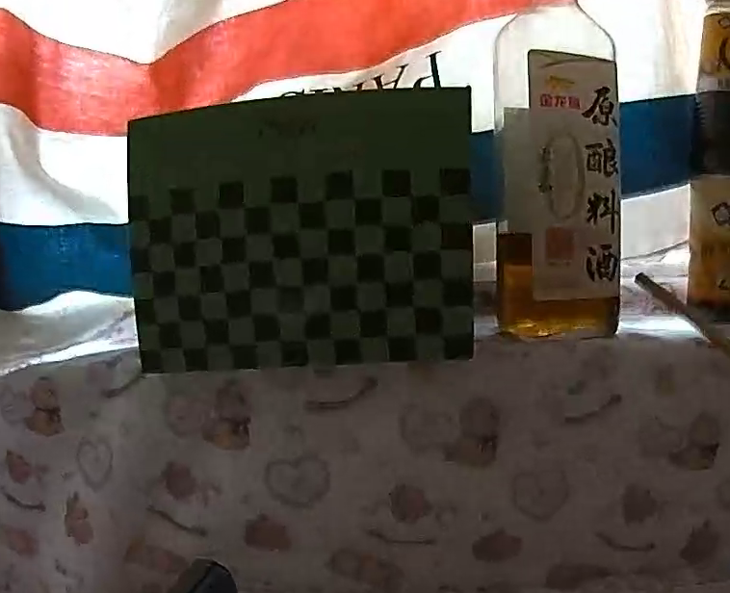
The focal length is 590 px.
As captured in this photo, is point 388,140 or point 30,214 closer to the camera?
point 388,140

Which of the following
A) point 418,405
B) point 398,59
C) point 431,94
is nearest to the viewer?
point 431,94

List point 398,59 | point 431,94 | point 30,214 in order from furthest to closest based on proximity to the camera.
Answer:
point 398,59 > point 30,214 > point 431,94

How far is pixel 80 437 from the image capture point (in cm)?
32.6

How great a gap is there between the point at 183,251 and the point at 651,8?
12.69 inches

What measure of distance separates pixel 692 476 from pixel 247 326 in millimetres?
261

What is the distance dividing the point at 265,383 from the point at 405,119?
150 millimetres

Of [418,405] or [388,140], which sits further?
[418,405]

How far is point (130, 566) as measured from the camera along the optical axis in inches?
12.65

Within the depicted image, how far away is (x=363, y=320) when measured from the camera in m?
0.28

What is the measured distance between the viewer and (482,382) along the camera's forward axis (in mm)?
297

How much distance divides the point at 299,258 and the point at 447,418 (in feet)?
0.36

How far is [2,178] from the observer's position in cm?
32.9

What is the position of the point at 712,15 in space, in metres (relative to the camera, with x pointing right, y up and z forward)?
(0.216, 0.200, 0.315)

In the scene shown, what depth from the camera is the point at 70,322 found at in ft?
1.22

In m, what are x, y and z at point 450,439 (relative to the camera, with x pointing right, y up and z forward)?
(0.044, -0.074, 0.298)

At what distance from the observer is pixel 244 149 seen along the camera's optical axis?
0.908 feet

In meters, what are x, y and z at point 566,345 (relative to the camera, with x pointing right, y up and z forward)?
(0.106, -0.025, 0.299)

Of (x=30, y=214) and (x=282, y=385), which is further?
(x=30, y=214)

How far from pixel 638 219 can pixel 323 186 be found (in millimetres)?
214

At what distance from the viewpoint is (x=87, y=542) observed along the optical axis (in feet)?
1.05

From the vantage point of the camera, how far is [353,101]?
0.27m

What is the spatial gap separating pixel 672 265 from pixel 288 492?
29.4cm
